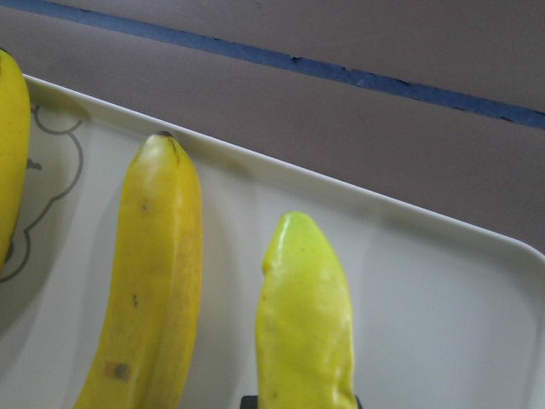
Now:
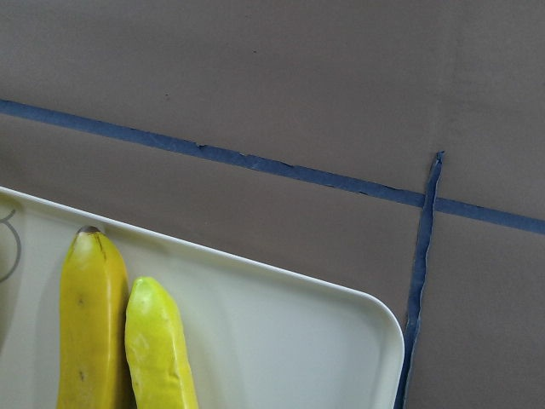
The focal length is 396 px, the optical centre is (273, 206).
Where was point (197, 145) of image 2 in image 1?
[290, 57]
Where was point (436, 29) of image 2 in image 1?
out of view
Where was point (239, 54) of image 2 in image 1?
out of view
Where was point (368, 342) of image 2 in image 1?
[516, 310]
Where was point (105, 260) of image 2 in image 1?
[177, 164]
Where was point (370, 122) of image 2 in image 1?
[511, 35]
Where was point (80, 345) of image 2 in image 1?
[137, 261]
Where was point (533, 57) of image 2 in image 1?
out of view
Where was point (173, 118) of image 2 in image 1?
[265, 28]
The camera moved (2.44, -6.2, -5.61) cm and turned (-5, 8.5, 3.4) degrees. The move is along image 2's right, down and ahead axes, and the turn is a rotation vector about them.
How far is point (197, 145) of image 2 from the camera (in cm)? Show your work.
Same point in image 1: (290, 57)
Lens distortion: small
Without the rotation = (290, 57) rotated by (5, -8.5, -3.4) degrees = (220, 16)
Parallax in y = 16 - 145 = -129 px
Pixels from centre = 16 - 206 = -190 px
Depth = (focal length * move down - pixels from centre * move ahead) / parallax = (396 * (-6.2) - (-190) * (-5.61)) / (-129) = (-2455.2 - 1065.9) / (-129) = -3521.1 / (-129) = 27.3 cm
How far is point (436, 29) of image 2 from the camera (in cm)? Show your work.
Same point in image 1: out of view, so can't triangulate
Depth ~ 30.0 cm
